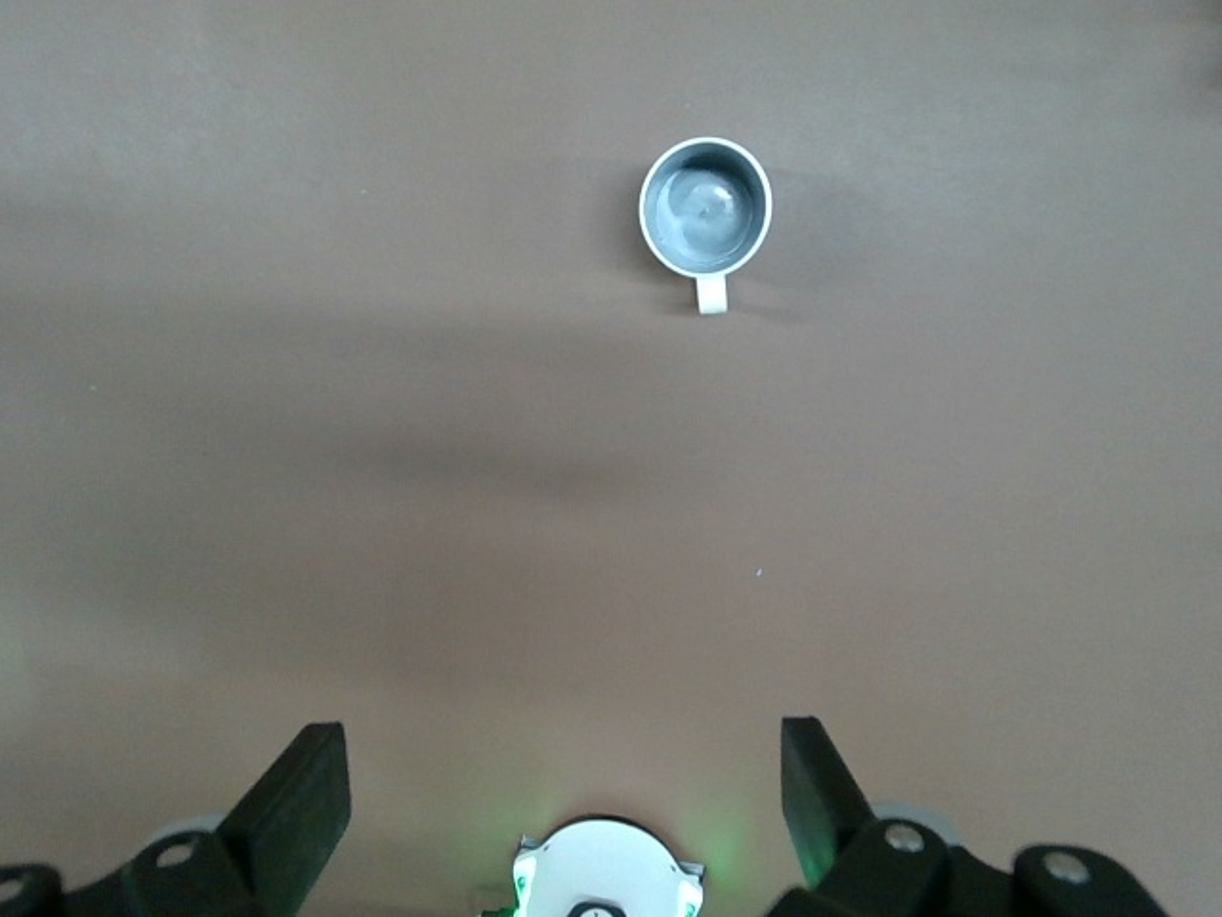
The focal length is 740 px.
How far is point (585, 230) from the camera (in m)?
0.573
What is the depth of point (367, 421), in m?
0.639
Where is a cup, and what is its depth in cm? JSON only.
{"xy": [707, 195], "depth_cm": 55.2}
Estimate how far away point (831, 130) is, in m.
0.532
